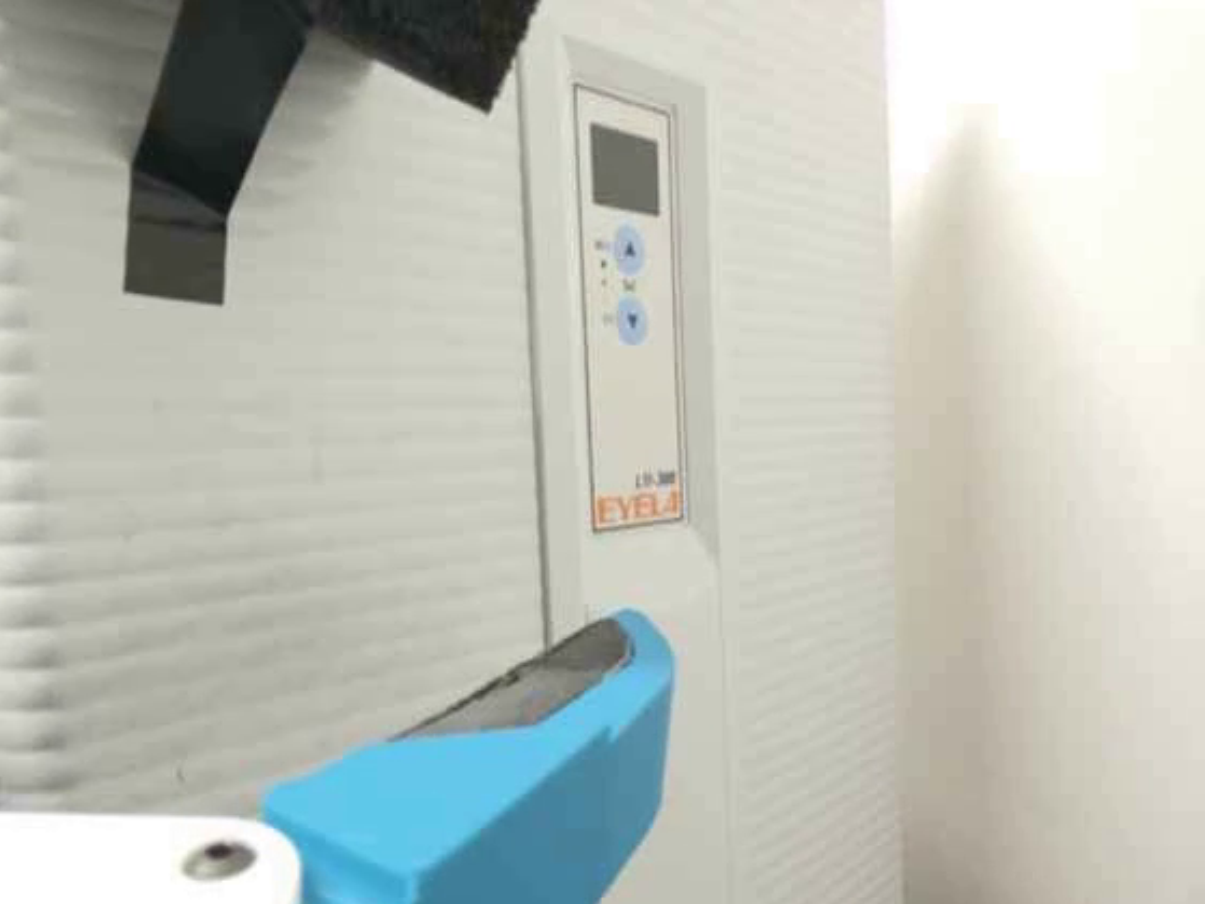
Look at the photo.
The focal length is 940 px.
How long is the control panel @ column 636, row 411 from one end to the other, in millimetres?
104 millimetres
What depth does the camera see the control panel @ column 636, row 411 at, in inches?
9.3 inches
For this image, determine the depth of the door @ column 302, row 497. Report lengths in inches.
7.1 inches
